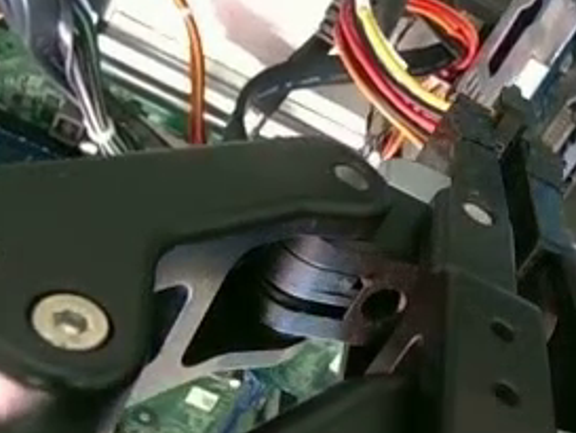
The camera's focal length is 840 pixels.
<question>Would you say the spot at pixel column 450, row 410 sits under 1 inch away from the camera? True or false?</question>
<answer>False.</answer>
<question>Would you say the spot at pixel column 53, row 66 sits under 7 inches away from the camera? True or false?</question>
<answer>False.</answer>
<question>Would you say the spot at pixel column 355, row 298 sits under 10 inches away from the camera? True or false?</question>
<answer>True.</answer>
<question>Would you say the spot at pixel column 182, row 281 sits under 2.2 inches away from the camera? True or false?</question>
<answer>False.</answer>
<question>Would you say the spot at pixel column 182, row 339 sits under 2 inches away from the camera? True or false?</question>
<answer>False.</answer>
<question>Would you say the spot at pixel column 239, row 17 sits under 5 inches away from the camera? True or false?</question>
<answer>False.</answer>
